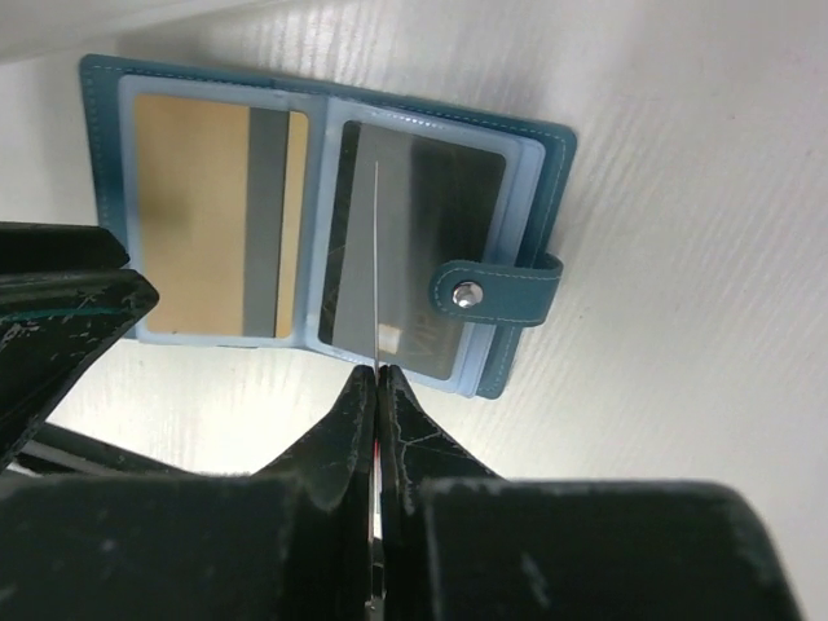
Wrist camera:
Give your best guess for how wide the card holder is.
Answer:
approx. 3.9 in
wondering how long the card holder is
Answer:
approx. 6.3 in
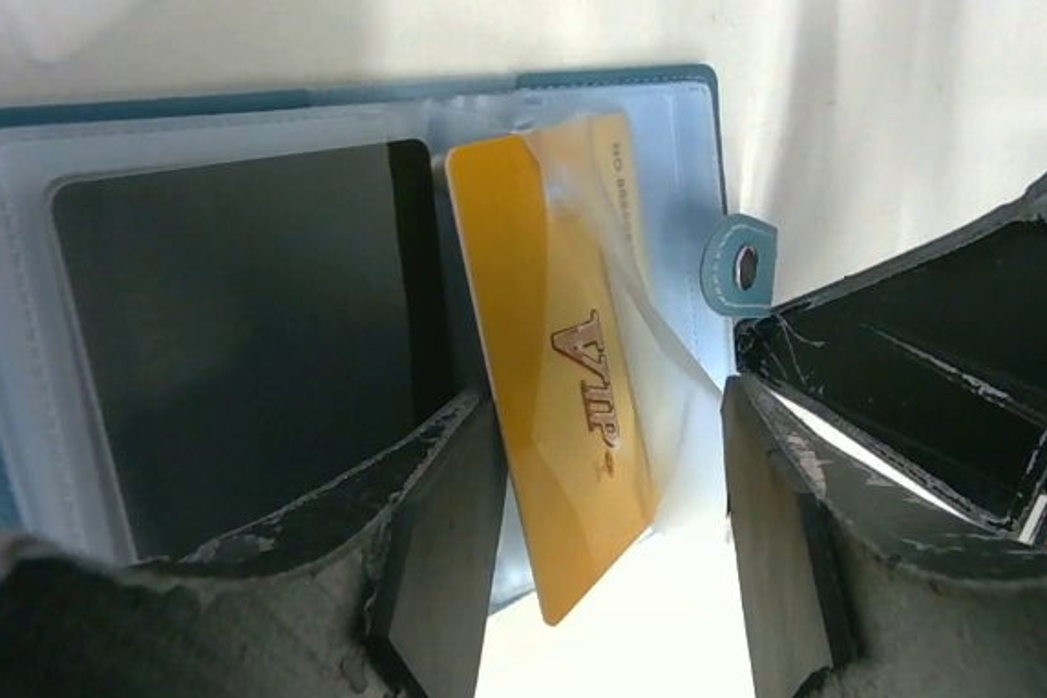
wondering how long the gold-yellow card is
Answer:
approx. 3.3 in
